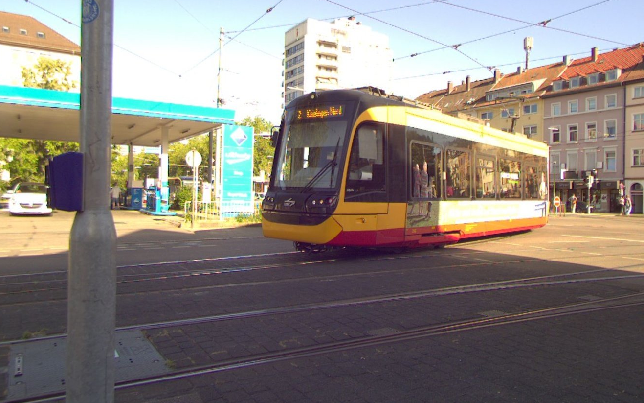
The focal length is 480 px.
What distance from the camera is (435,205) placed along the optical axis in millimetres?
11436

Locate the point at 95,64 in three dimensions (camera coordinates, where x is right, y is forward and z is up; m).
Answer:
(-0.78, 1.62, 0.46)

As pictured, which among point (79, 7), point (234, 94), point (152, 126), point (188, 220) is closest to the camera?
point (79, 7)

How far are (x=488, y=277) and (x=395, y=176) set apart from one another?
2982 mm

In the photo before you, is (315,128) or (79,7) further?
(315,128)

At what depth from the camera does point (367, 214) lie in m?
9.69

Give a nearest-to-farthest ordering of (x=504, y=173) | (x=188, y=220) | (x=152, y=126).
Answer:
(x=504, y=173), (x=188, y=220), (x=152, y=126)

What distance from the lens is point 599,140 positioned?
191 feet

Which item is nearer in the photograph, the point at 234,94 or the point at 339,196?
the point at 339,196

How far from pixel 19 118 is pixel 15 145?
18488 mm

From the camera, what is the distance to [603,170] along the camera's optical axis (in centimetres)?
5792

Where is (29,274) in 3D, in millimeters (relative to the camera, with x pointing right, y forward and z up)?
(-4476, 7209, -1069)

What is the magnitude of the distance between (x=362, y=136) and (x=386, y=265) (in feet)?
7.98

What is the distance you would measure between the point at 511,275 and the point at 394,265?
196cm

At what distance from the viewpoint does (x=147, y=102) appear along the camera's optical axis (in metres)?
21.7

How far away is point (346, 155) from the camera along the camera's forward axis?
10752 millimetres

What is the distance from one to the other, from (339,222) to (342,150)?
124 inches

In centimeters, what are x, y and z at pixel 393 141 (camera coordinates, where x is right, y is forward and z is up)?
(151, 1021, 123)

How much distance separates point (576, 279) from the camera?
7813 millimetres

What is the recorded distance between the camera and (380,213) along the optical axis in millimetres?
9863

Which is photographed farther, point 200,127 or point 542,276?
point 200,127

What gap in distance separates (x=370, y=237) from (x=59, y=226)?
38.6ft

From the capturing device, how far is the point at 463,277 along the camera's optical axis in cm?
778
